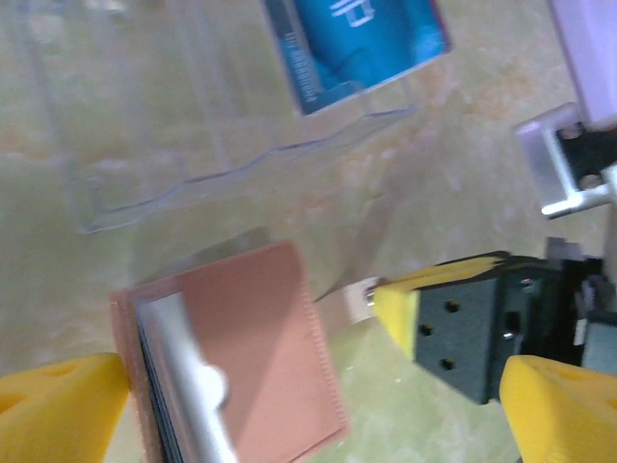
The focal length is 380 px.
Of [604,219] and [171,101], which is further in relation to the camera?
[604,219]

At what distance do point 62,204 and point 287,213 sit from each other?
0.107 metres

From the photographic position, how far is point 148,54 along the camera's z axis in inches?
7.34

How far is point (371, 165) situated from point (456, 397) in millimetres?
171

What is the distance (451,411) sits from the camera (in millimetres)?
255

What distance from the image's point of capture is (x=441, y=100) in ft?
1.046

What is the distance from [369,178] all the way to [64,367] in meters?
0.207

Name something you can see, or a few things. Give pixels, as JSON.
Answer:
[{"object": "card holder", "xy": [253, 338]}]

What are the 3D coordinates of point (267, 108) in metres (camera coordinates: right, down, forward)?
(-0.024, -0.071, 0.220)

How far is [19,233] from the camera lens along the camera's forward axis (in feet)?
0.474

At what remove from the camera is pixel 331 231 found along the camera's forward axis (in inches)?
8.98

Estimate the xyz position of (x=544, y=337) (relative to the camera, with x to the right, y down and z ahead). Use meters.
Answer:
(0.094, 0.042, 0.149)

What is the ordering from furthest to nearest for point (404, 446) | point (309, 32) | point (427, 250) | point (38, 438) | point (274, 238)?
point (427, 250) > point (404, 446) > point (274, 238) > point (309, 32) > point (38, 438)

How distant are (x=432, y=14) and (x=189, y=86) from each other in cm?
12.5

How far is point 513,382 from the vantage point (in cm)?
8.9

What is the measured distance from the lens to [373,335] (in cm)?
23.0

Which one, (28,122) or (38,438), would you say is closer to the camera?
(38,438)

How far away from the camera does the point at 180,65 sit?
195mm
